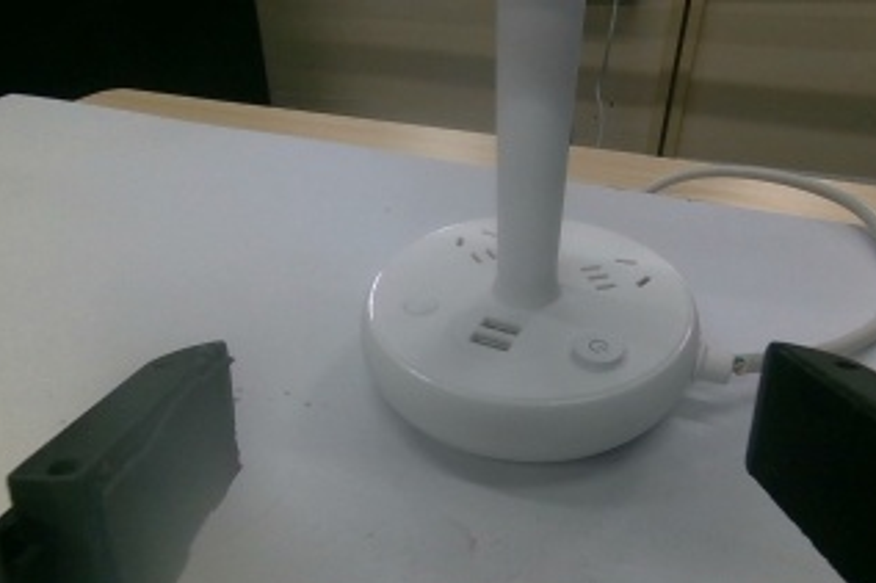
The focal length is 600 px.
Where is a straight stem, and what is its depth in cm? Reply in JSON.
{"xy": [534, 136], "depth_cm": 16.9}
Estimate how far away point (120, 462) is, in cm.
6.7
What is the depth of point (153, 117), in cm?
46.8
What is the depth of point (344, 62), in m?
1.51
